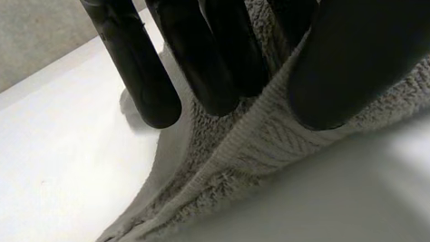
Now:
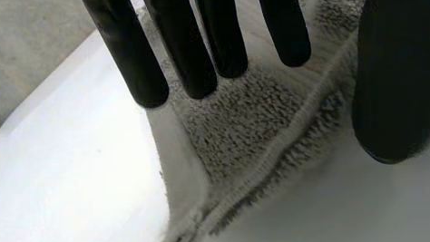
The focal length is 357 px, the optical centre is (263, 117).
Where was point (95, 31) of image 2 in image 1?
[89, 41]
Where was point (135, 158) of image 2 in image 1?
[74, 201]
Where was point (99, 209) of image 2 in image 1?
out of view
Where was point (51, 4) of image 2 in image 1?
[48, 8]
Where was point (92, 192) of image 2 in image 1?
[18, 228]
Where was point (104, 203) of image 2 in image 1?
out of view
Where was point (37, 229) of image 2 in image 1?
out of view
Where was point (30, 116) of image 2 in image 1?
out of view
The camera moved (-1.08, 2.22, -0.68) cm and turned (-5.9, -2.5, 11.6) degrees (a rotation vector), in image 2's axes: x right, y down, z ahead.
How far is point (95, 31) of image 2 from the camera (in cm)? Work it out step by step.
Match in image 1: (89, 41)
Lens distortion: small
Corrected for the turn = (89, 41) rotated by (5.9, 2.5, -11.6) degrees = (89, 39)
Shift in y = 39 − 31 = 8 px, too small to triangulate
Depth ≈ 61.3 cm
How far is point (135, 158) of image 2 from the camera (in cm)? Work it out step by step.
Match in image 1: (74, 201)
Lens distortion: small
Corrected for the turn = (74, 201) rotated by (5.9, 2.5, -11.6) degrees = (114, 195)
Shift in y = 195 − 158 = 37 px
Pixels from centre = 195 − 117 = 78 px
Depth = (focal length × move down − pixels from centre × move ahead) ÷ shift = (357 × 2.22 − 78 × (-0.68)) ÷ 37 = (792.54 − (-53.04)) ÷ 37 = 845.58 ÷ 37 = 22.9 cm
